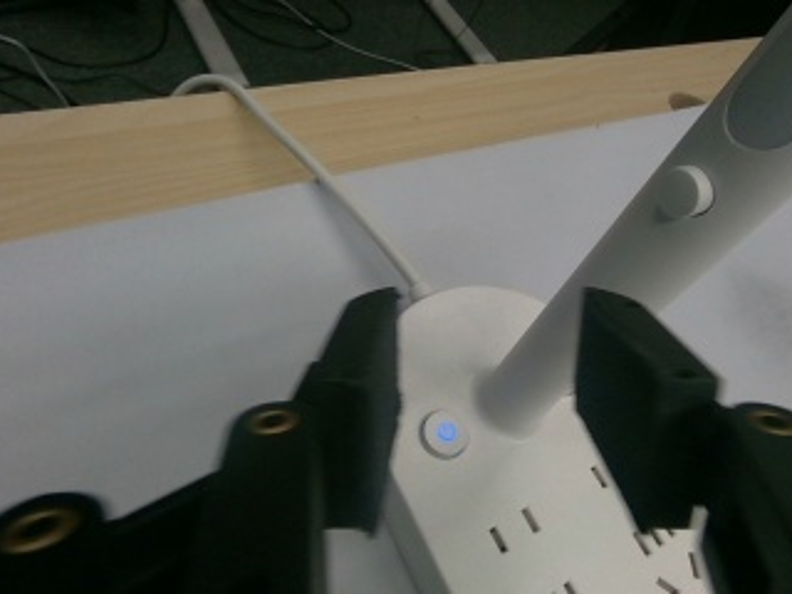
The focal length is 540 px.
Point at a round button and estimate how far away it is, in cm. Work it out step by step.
Pixel: (446, 439)
Edges: (425, 418), (458, 451)
Size in the image = √((458 − 425)² + (451 − 418)²) = 47 px
True size ≈ 1.5 cm
Depth = focal length × true size ÷ size in the image = 540 × 1.5 ÷ 47 = 17.2 cm
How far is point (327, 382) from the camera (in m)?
0.07
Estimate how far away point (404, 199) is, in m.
0.27
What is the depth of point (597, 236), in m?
0.30
